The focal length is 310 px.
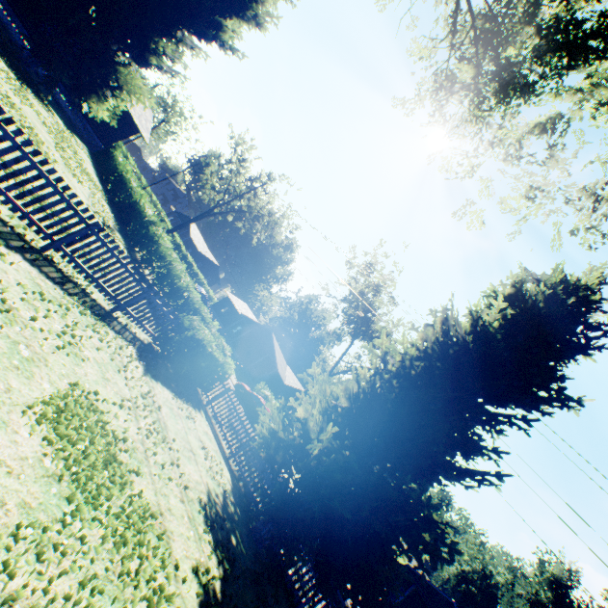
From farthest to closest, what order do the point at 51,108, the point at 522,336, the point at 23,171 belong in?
the point at 51,108 > the point at 522,336 > the point at 23,171

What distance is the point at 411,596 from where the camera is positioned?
32014 mm

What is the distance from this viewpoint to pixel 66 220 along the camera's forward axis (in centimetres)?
699

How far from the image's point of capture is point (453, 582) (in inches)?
1682

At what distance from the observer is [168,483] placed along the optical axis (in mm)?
6356

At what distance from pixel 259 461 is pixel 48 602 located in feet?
31.2

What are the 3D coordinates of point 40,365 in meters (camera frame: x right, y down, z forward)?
(-4.10, 0.97, 4.79)

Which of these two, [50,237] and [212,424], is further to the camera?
[212,424]

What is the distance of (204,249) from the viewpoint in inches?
2781

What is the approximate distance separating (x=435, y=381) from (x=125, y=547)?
29.7 feet

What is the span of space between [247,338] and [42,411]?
45.5 m

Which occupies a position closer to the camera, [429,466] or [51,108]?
[429,466]

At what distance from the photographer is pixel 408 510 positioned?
785 centimetres

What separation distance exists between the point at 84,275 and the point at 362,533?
10619mm

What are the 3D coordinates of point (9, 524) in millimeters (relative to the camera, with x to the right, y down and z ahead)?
(-2899, 2172, 3019)

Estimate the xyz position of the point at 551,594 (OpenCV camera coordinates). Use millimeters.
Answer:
(29382, 34453, 36762)

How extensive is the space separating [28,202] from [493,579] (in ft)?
201

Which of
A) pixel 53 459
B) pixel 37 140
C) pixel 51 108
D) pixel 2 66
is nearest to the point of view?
pixel 53 459

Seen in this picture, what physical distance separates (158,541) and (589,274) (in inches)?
674

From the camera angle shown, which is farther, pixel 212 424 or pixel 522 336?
pixel 212 424

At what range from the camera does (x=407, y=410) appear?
917 cm

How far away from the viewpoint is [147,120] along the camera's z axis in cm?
2920

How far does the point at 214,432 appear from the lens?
12.2 m
